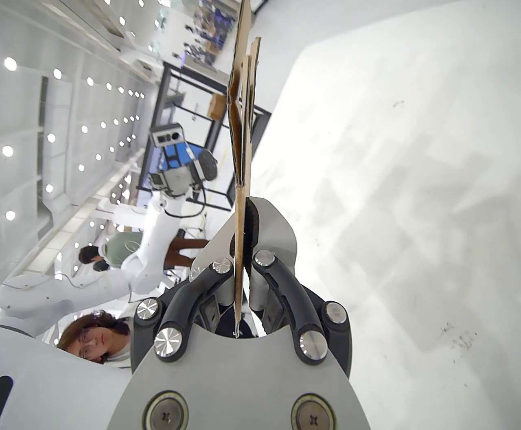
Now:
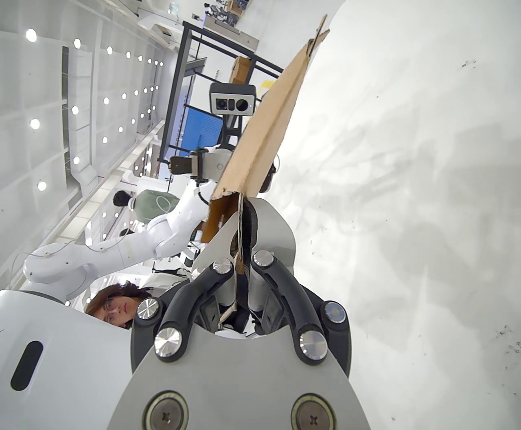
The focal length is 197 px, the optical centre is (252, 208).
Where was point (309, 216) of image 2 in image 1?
hidden
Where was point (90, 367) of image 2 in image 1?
[63, 404]
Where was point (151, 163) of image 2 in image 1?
[130, 190]
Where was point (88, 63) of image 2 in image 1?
[67, 92]
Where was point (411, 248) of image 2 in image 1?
[370, 259]
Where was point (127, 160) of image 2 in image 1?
[103, 188]
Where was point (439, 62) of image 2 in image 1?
[381, 100]
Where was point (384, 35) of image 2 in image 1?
[338, 78]
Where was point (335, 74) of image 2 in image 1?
[300, 110]
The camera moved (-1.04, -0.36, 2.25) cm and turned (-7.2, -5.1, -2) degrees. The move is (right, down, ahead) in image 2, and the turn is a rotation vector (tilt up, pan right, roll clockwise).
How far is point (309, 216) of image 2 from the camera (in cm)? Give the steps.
In image 1: hidden, so can't triangulate
Depth ≈ 38.7 cm
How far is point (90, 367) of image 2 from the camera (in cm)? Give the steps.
In image 1: (63, 404)
Lens distortion: too large to triangulate
Depth ≈ 29.7 cm
